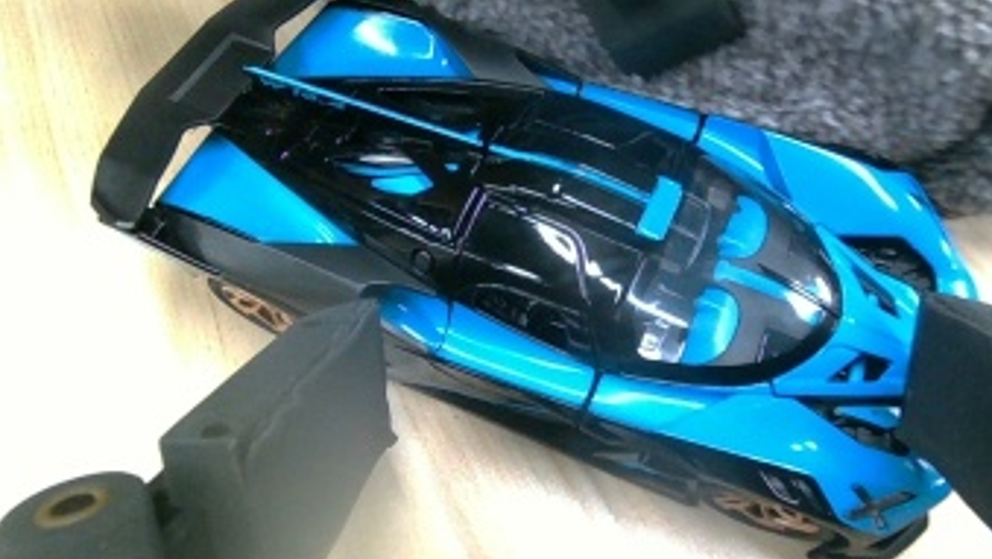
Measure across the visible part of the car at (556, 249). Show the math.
True size ≈ 6.3 cm
Edge pixels: (486, 414), (624, 91)
Size in pixels = √((624 − 486)² + (414 − 91)²) = 351 px
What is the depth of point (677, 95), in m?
0.119
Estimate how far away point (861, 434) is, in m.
0.093
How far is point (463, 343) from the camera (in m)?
0.096
